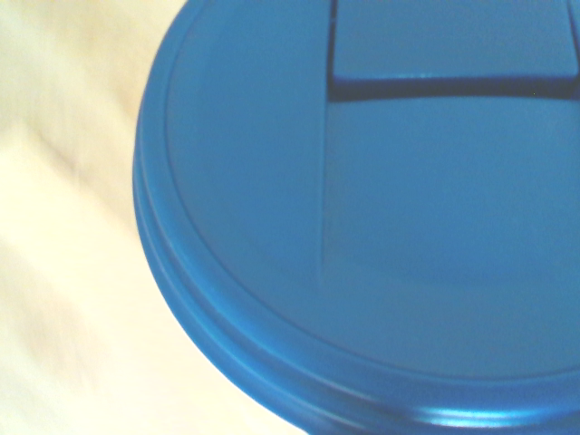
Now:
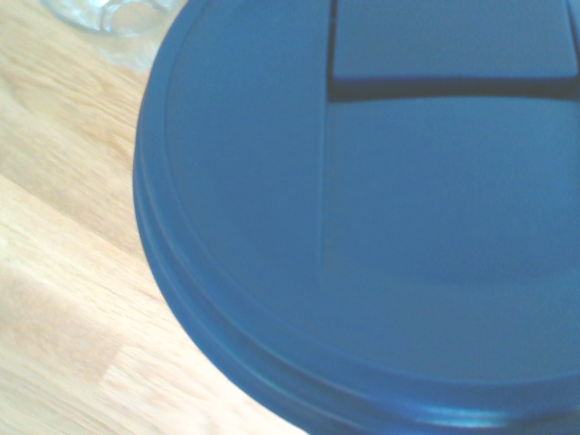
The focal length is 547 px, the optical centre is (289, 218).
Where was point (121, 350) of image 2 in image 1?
[156, 392]
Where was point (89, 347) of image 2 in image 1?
[123, 379]
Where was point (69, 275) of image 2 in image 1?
[126, 299]
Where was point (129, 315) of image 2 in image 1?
[176, 358]
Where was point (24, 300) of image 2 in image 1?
[68, 311]
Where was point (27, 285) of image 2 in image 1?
[77, 297]
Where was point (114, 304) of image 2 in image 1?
[165, 342]
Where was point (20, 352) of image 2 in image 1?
[47, 365]
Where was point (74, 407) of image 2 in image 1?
out of view
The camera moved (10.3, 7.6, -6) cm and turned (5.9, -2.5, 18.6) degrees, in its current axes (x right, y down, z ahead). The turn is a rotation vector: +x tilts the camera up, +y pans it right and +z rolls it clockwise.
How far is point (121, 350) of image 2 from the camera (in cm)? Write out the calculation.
Same point in image 1: (156, 392)
Lens distortion: small
With the camera's turn undone = (156, 392) rotated by (-5.9, 2.5, -18.6) degrees = (249, 485)
Disparity in y = 485 − 350 = 135 px
Pixels from centre = 485 − 218 = 267 px
Depth = (focal length × move down − pixels from centre × move ahead) ÷ disparity = (547 × 7.6 − 267 × (-6)) ÷ 135 = (4157.2 − (-1602)) ÷ 135 = 5759.2 ÷ 135 = 42.7 cm
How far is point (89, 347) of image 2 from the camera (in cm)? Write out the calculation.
Same point in image 1: (123, 379)
Lens distortion: small
With the camera's turn undone = (123, 379) rotated by (-5.9, 2.5, -18.6) degrees = (213, 482)
Disparity in y = 482 − 347 = 135 px
Pixels from centre = 482 − 218 = 264 px
Depth = (focal length × move down − pixels from centre × move ahead) ÷ disparity = (547 × 7.6 − 264 × (-6)) ÷ 135 = (4157.2 − (-1584)) ÷ 135 = 5741.2 ÷ 135 = 42.5 cm
